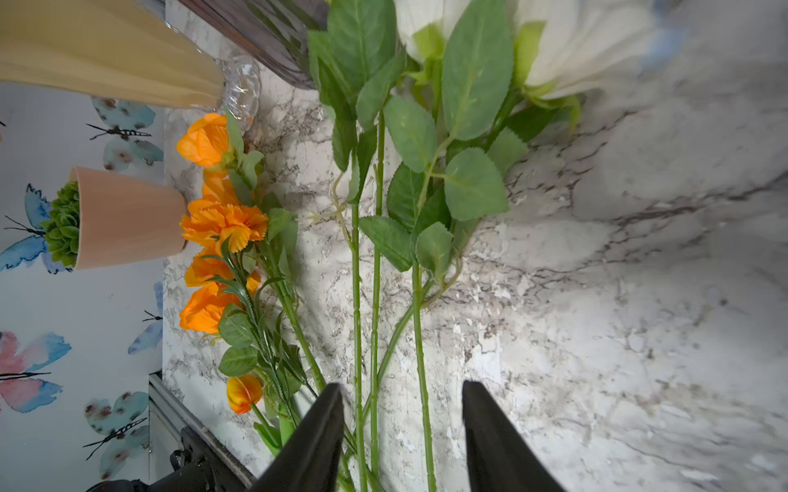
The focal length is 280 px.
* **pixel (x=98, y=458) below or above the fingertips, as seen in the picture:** Below
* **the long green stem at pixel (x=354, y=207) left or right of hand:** Left
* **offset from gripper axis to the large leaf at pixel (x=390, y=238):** 0.005 meters left, 0.007 meters up
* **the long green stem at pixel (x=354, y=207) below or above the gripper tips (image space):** Above
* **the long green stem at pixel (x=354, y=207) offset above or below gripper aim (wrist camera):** 0.020 meters up
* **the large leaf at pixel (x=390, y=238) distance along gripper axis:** 0.107 meters
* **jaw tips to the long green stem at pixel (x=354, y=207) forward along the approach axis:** 0.128 meters
